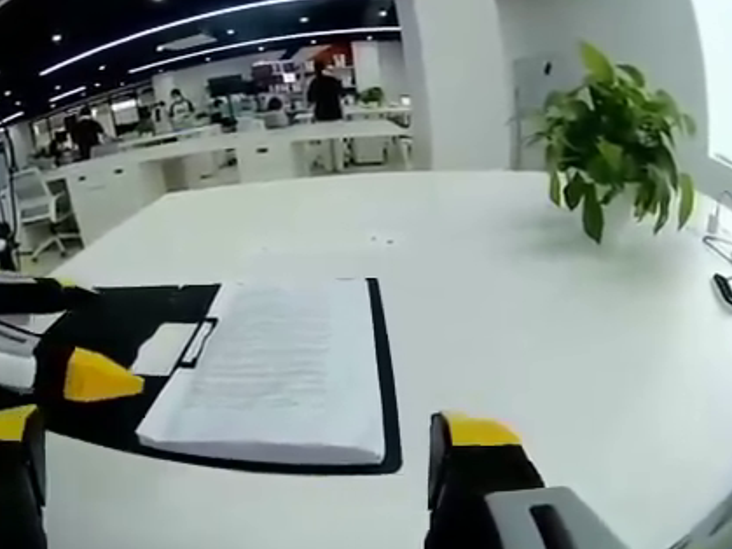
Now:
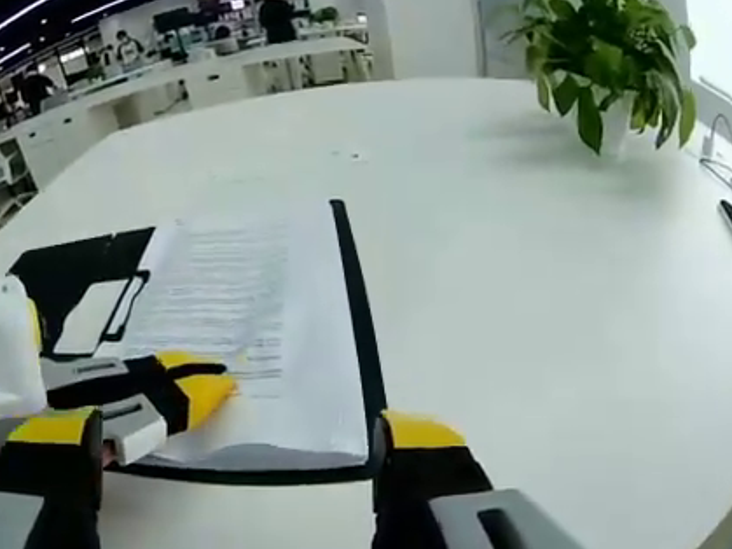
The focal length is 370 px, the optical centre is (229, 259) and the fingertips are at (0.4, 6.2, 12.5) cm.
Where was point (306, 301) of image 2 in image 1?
[344, 351]
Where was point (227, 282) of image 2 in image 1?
[279, 333]
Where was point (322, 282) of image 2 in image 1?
[356, 338]
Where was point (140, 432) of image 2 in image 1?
[213, 435]
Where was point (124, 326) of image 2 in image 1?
[198, 357]
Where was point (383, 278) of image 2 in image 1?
[403, 339]
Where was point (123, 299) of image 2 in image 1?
[194, 338]
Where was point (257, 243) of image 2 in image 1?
[304, 306]
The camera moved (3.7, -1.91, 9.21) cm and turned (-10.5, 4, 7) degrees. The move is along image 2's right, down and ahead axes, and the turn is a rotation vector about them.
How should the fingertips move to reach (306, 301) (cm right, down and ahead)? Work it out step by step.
In image 1: (344, 351)
Lens distortion: too large to triangulate
Depth ≈ 28.5 cm
Right of the camera ≈ 6.1 cm
Down from the camera ≈ 3.3 cm
Offset = (right, down, depth) − fingertips = (6.1, 3.3, 28.5) − (0.4, 6.2, 12.5) = (5.7, -2.9, 16.0) cm
Is that point where the fingertips would close? no
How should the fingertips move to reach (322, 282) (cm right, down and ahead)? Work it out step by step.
In image 1: (356, 338)
Lens distortion: too large to triangulate
Depth ≈ 30.0 cm
Right of the camera ≈ 7.7 cm
Down from the camera ≈ 1.9 cm
Offset = (right, down, depth) − fingertips = (7.7, 1.9, 30.0) − (0.4, 6.2, 12.5) = (7.3, -4.3, 17.5) cm
Is that point where the fingertips would close? no
